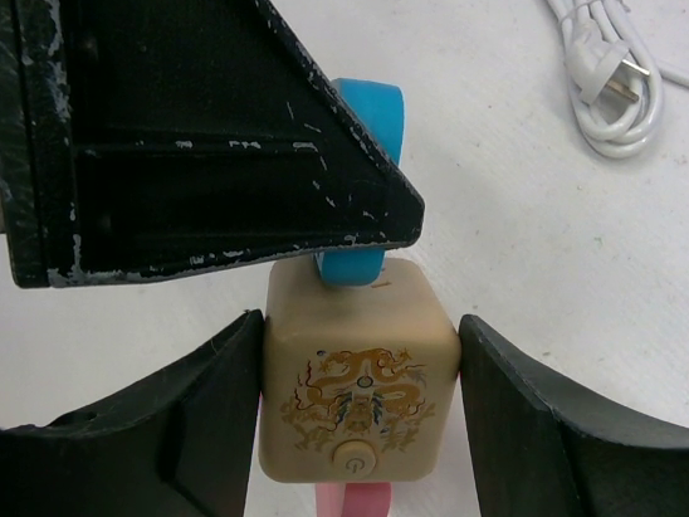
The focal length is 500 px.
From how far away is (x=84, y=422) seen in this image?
71mm

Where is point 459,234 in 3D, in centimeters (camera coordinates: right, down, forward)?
(6.7, -1.4, 28.5)

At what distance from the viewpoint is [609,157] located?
28.0 centimetres

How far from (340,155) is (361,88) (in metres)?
0.02

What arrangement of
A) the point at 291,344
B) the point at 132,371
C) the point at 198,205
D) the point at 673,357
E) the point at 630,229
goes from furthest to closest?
1. the point at 132,371
2. the point at 630,229
3. the point at 673,357
4. the point at 291,344
5. the point at 198,205

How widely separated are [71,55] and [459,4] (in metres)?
0.32

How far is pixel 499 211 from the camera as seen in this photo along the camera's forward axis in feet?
0.93

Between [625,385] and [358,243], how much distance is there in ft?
0.65

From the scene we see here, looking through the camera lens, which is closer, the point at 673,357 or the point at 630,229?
the point at 673,357

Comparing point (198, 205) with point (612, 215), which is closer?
point (198, 205)

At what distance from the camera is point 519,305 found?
265 mm

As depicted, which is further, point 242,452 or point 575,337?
point 575,337

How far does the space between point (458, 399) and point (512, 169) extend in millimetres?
138

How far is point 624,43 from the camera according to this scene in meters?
0.25

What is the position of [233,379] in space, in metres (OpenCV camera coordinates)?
(-0.024, 0.026, 0.107)

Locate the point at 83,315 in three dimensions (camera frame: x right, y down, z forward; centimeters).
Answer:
(-16.8, 3.7, 32.3)

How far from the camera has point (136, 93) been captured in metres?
0.09

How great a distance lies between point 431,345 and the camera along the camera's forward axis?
0.13 metres

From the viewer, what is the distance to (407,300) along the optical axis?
0.15 m

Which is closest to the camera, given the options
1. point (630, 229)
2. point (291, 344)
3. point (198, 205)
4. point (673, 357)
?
point (198, 205)

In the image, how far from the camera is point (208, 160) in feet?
0.31

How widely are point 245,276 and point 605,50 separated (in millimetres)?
238

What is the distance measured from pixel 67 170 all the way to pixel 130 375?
0.845 ft
